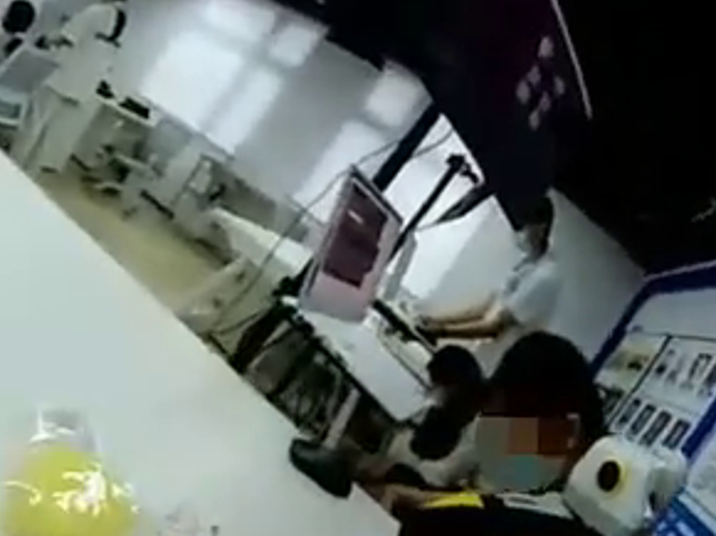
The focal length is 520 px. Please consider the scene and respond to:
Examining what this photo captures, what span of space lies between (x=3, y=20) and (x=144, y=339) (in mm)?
2885

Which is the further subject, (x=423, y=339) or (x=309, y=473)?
(x=423, y=339)

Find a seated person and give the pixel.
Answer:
[509, 463]

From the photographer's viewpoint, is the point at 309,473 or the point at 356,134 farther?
the point at 356,134

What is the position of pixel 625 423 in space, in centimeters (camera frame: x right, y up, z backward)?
(171.6, -86.3, -282.5)

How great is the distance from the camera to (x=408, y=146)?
3.196ft

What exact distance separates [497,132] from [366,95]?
428.4 cm

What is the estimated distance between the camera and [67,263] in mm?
622

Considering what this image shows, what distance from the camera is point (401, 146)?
975 mm

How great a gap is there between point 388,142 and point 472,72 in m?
4.192

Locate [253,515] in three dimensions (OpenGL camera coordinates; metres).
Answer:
(-0.088, -0.228, -0.440)

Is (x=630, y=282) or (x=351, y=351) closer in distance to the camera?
(x=351, y=351)

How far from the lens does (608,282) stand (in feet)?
14.442

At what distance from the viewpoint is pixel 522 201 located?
1.078 metres

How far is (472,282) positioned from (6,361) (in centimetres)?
450.3

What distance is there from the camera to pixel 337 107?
4934mm

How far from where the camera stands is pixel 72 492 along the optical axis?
25.0cm

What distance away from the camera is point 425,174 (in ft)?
15.531
